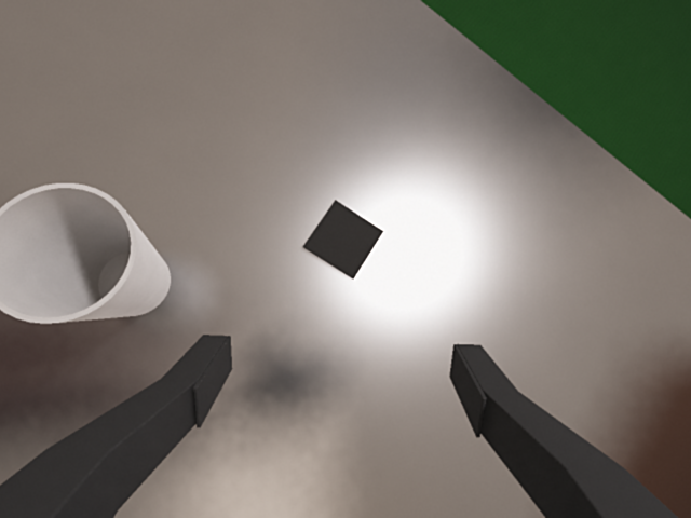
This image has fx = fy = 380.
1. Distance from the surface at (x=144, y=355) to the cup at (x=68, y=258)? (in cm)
9.4
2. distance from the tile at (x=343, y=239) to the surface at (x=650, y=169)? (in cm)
147.9
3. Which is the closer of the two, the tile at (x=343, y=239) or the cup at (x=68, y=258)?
cup
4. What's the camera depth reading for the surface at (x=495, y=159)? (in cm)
40.1
